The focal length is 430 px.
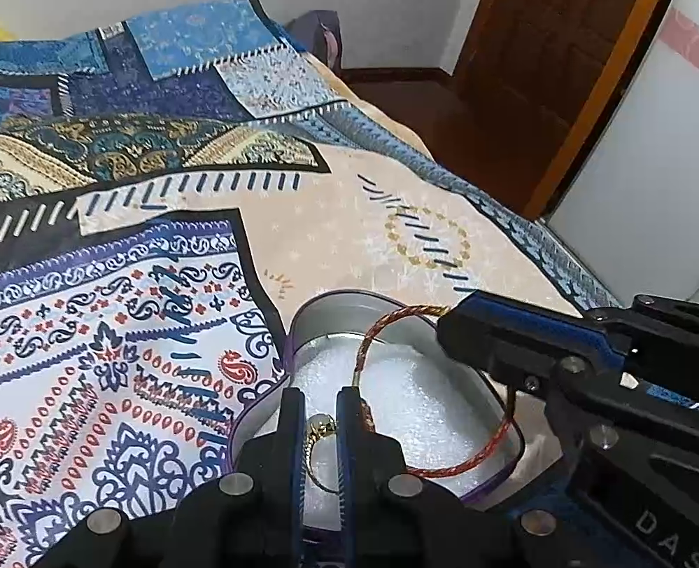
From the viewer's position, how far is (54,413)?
0.431 ft

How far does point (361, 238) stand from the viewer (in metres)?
0.241

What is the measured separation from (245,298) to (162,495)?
101mm

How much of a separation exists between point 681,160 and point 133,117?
1120mm

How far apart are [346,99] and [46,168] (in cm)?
39.8

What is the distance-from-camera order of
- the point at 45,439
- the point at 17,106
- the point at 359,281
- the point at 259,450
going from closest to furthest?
the point at 259,450
the point at 45,439
the point at 359,281
the point at 17,106

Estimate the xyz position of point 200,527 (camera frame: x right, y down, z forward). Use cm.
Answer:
(-2.6, 4.3, 6.4)

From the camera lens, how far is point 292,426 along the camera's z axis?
0.099 metres

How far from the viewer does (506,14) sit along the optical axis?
1.564 meters

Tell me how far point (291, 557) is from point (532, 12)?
2.013 metres

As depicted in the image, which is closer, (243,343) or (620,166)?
(243,343)

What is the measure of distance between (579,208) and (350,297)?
115.3 cm

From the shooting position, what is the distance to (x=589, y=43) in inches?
51.24

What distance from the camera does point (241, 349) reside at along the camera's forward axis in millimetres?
183

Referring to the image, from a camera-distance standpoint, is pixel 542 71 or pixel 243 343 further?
pixel 542 71

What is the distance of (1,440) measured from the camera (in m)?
0.116

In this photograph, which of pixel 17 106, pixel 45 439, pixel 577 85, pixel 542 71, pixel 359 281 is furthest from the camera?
pixel 542 71

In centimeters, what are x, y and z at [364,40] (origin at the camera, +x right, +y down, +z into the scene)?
(7.7, -102.2, 160.0)

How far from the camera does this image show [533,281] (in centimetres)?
24.6

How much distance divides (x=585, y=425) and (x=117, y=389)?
15.9 centimetres

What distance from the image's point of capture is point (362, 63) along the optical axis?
1.705m

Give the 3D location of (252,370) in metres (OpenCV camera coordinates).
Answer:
(-0.041, 0.037, 0.177)

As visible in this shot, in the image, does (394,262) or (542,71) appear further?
(542,71)
